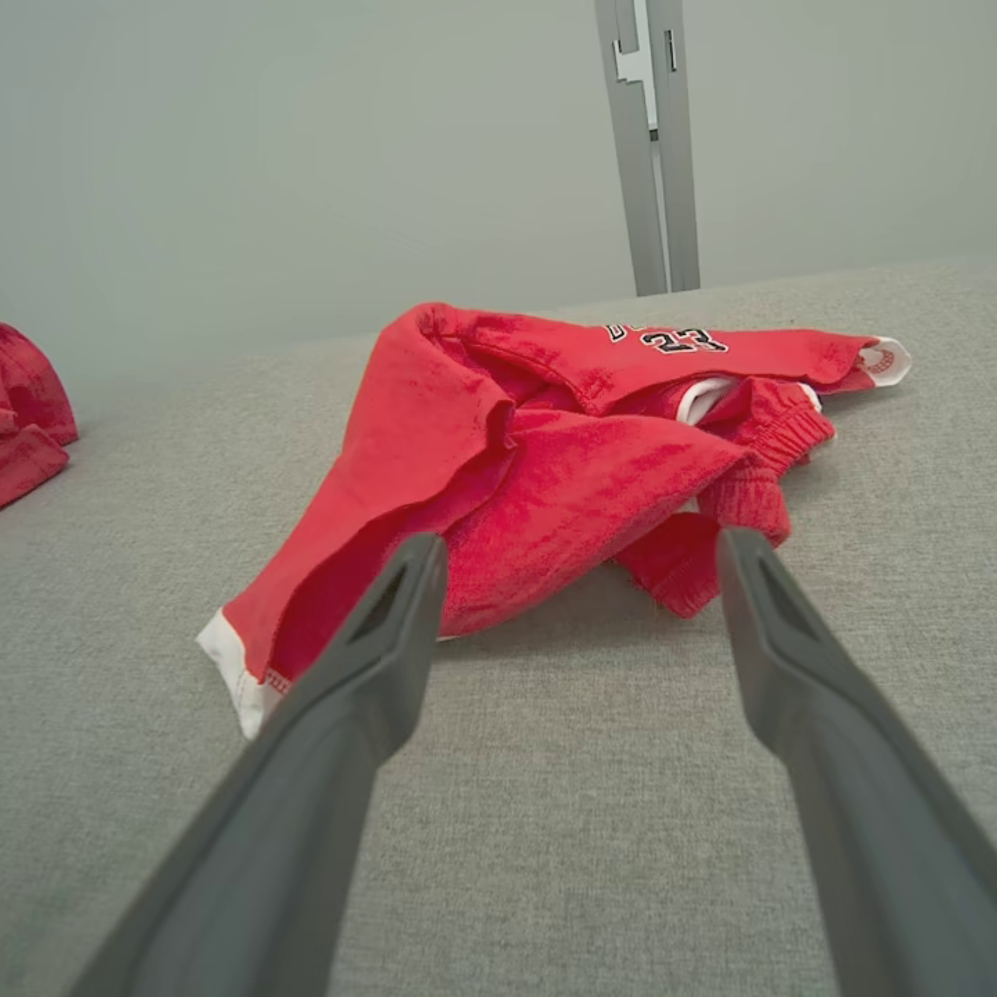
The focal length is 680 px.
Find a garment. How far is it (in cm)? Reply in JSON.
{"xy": [532, 459], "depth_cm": 23.5}
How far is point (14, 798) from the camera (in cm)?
24.7
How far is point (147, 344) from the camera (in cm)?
92.4
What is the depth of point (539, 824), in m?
0.201
